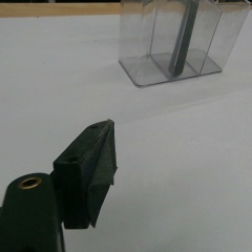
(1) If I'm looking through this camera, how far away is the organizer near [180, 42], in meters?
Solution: 0.221
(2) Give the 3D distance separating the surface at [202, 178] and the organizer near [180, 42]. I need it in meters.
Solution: 0.133
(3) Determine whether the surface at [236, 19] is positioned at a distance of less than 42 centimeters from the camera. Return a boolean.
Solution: True
